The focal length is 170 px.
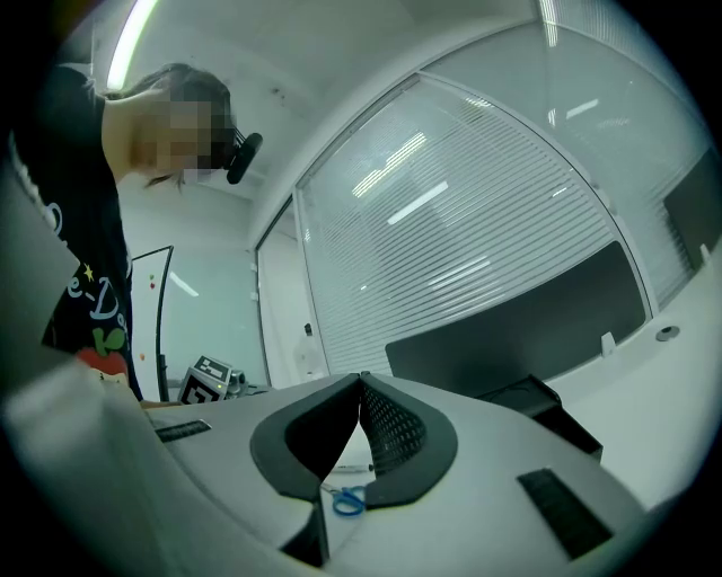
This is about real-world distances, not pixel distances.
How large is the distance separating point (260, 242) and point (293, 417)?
2027mm

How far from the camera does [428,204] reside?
56.2cm

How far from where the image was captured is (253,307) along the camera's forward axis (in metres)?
1.480

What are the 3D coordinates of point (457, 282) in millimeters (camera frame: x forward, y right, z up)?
(480, 293, 17)

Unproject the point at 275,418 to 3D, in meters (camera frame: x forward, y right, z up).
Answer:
(0.052, -0.033, -0.050)

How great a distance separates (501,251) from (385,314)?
43.4cm

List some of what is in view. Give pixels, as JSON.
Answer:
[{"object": "scissors", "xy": [348, 499]}]

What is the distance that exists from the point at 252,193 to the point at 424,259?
2629 millimetres

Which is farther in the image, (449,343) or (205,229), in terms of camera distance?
(205,229)

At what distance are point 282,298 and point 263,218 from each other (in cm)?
88.7

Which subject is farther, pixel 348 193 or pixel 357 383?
pixel 348 193

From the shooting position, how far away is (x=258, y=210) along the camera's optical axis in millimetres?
1759

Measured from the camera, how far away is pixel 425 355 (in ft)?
1.569

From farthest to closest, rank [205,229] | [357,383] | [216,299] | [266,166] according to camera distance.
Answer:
[266,166], [205,229], [216,299], [357,383]

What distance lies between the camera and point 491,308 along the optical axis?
38.0 centimetres

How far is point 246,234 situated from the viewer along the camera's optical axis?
1.876 metres

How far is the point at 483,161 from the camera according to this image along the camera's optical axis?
0.435 metres

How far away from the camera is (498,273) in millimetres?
408
